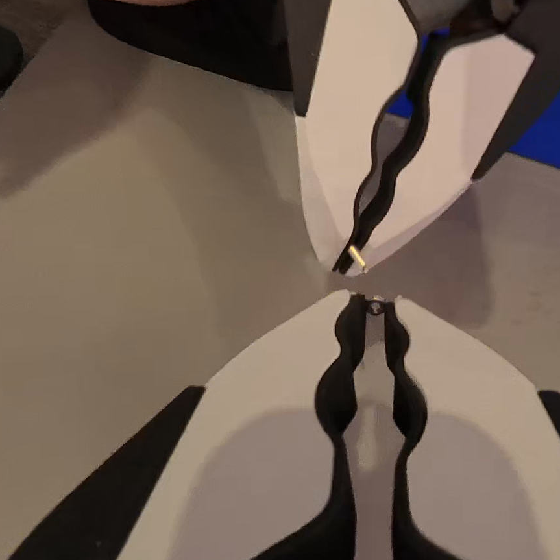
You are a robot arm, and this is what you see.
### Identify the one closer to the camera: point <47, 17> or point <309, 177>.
Point <309, 177>.

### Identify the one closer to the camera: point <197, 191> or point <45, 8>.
Point <197, 191>.

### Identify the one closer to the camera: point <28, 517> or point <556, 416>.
Point <556, 416>.

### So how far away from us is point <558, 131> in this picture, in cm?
35.5 centimeters.

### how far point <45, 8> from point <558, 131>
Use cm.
154.6 centimeters.

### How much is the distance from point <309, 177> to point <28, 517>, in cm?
20.9 centimeters.

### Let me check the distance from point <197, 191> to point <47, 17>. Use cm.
143.1 centimeters.

